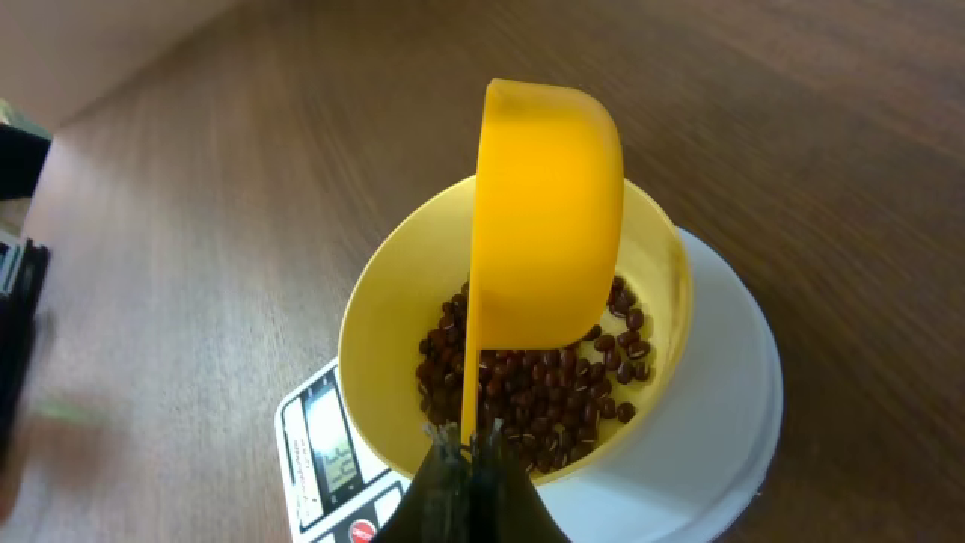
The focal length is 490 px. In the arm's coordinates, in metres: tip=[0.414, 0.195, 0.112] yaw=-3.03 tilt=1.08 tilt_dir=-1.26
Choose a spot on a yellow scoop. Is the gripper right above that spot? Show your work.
Yellow scoop: pixel (548, 217)
Going straight down, the gripper lands at: (569, 517)
Offset right in the picture ≈ 0.019 m (measured in the arm's xy plane; from this camera angle, the point appears left of the landing spot)
Offset up in the picture ≈ 0.047 m
Picture right, in the arm's axes = (cos(yaw), sin(yaw)) = (cos(-3.03), sin(-3.03)) = (-0.994, -0.111)
Picture up, in the arm's axes = (-sin(yaw), cos(yaw)) = (0.111, -0.994)
Move = offset right × picture right + offset up × picture up = 0.019 × (-0.994, -0.111) + 0.047 × (0.111, -0.994) = (-0.014, -0.049) m
Goal = tip + move = (0.414, 0.195) + (-0.014, -0.049) = (0.400, 0.146) m
Distance to move = √((-0.014)² + (-0.049)²) = 0.051 m
Lined up (within 0.02 m)? 0.051 ≥ 0.02, so no
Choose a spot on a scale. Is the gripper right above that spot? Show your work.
Scale: pixel (668, 490)
Going straight down, the gripper lands at: (569, 517)
Offset right in the picture ≈ 0.032 m
Offset up in the picture ≈ 0.005 m
Picture right, in the arm's axes = (cos(yaw), sin(yaw)) = (cos(-3.03), sin(-3.03)) = (-0.994, -0.111)
Picture up, in the arm's axes = (-sin(yaw), cos(yaw)) = (0.111, -0.994)
Move = offset right × picture right + offset up × picture up = 0.032 × (-0.994, -0.111) + 0.005 × (0.111, -0.994) = (-0.031, -0.009) m
Goal = tip + move = (0.414, 0.195) + (-0.031, -0.009) = (0.383, 0.186) m
Distance to move = √((-0.031)² + (-0.009)²) = 0.032 m
Lined up (within 0.02 m)? 0.032 ≥ 0.02, so no
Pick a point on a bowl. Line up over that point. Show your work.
Bowl: pixel (416, 270)
Going straight down, the gripper lands at: (569, 517)
Offset right in the picture ≈ -0.048 m
Offset up in the picture ≈ 0.091 m
Picture right, in the arm's axes = (cos(yaw), sin(yaw)) = (cos(-3.03), sin(-3.03)) = (-0.994, -0.111)
Picture up, in the arm's axes = (-sin(yaw), cos(yaw)) = (0.111, -0.994)
Move = offset right × picture right + offset up × picture up = -0.048 × (-0.994, -0.111) + 0.091 × (0.111, -0.994) = (0.058, -0.085) m
Goal = tip + move = (0.414, 0.195) + (0.058, -0.085) = (0.472, 0.110) m
Distance to move = √(0.058² + (-0.085)²) = 0.103 m
Lined up already (within 0.02 m)? 0.103 ≥ 0.02, so no
